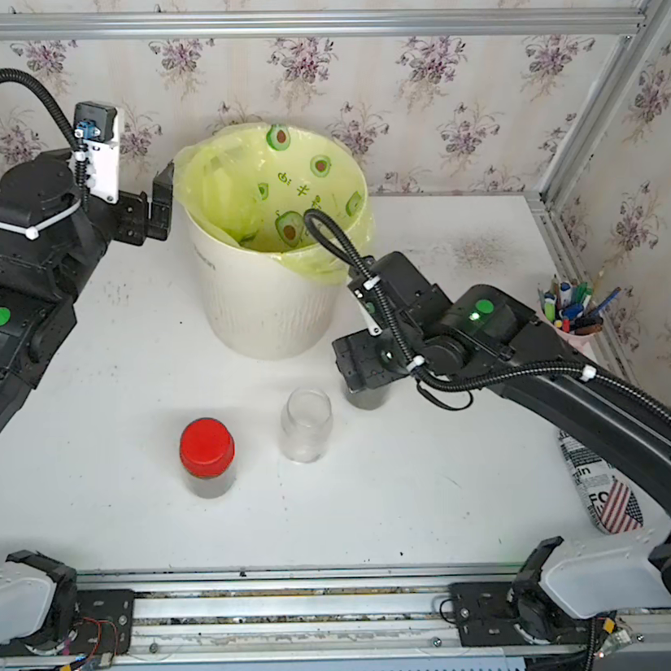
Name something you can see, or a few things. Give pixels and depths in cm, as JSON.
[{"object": "middle glass tea jar", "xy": [303, 432], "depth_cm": 89.5}, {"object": "left red lid jar", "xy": [207, 446], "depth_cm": 77.2}]
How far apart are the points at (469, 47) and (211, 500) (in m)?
0.861
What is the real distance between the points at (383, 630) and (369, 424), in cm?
26.9
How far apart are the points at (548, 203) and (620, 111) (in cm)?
25.2
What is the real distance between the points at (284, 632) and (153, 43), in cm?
90.9
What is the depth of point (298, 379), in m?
0.981
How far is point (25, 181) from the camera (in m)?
0.466
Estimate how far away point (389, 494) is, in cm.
85.4
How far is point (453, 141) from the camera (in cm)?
119.4
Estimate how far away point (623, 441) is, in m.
0.451
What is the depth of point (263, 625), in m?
0.760
